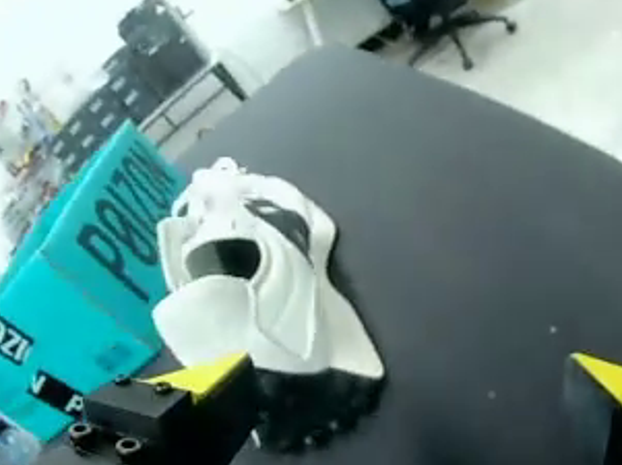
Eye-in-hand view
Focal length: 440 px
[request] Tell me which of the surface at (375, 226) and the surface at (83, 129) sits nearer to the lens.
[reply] surface at (375, 226)
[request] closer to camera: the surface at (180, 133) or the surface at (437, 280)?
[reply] surface at (437, 280)
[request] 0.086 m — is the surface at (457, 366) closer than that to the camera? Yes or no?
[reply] no
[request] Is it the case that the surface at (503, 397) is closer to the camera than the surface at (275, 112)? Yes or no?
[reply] yes
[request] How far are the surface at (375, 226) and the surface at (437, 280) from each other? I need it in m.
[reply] 0.090
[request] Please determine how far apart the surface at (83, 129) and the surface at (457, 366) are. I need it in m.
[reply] 3.051
